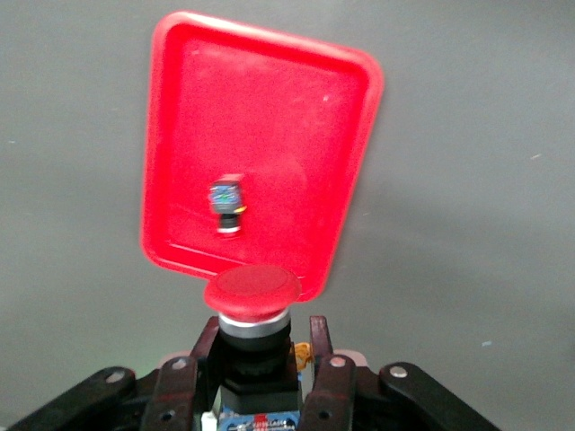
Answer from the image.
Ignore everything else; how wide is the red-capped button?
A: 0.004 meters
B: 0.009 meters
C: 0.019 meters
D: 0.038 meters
D
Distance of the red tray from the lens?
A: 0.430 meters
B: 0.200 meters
A
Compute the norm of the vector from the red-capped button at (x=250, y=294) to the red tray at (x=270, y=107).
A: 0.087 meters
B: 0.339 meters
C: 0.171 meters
B
